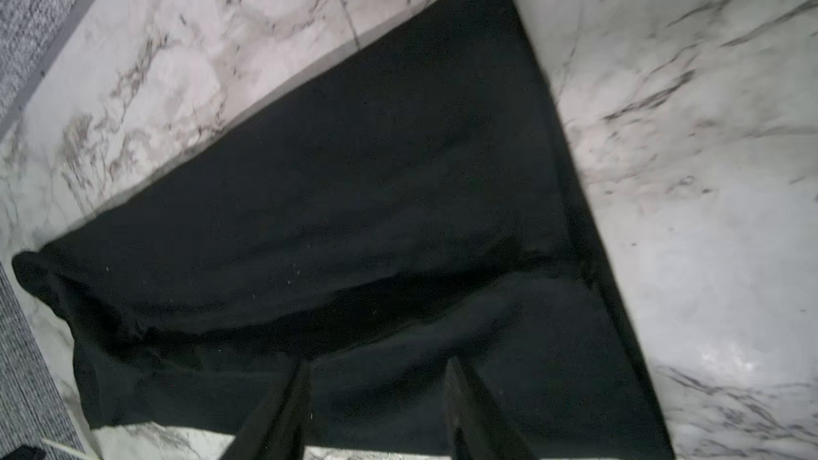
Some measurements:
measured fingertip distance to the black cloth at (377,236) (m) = 0.10
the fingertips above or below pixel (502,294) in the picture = below
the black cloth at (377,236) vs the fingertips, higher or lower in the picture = higher
